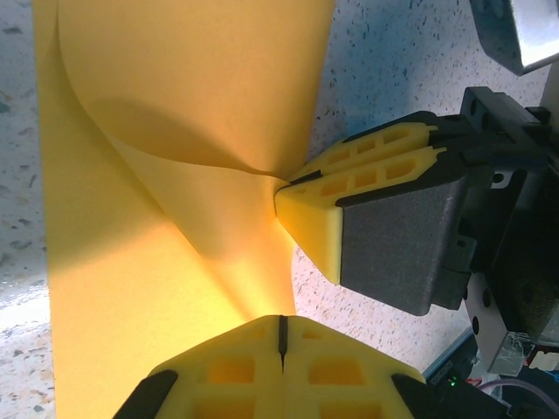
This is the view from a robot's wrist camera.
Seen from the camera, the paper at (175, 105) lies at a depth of eleven centimetres.
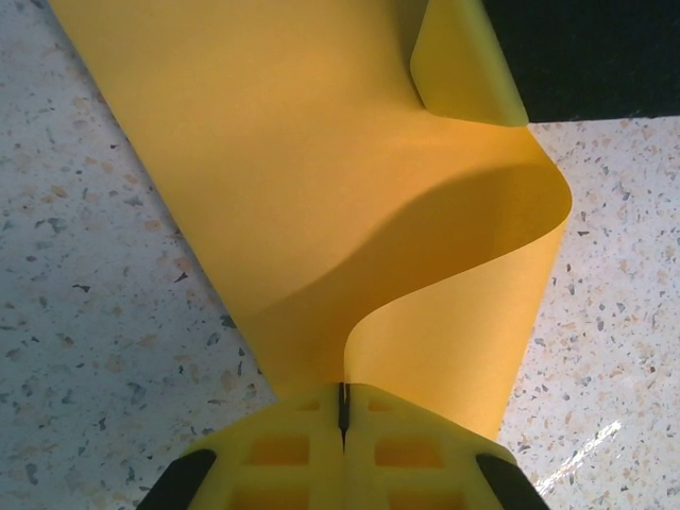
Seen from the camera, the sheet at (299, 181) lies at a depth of ten centimetres.
